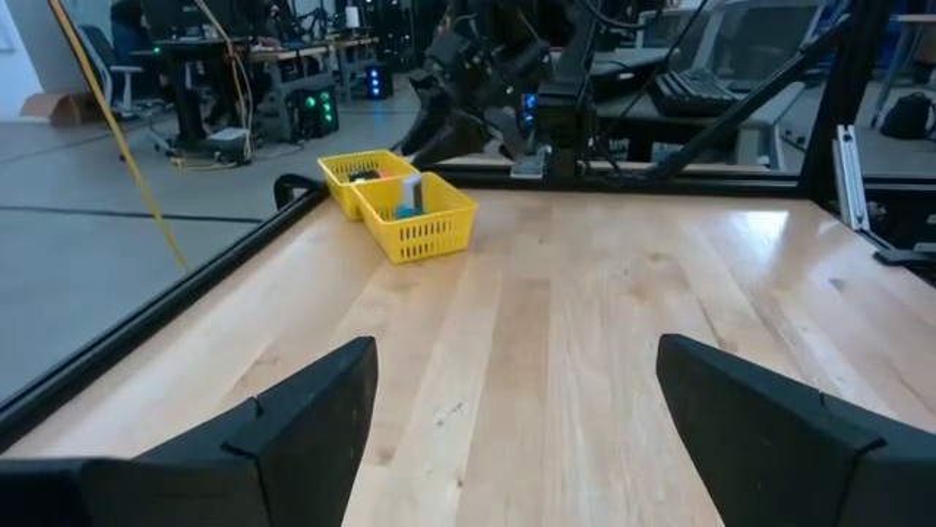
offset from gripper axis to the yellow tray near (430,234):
left by 2.2 inches, then down by 3.5 inches
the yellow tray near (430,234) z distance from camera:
20.6 inches
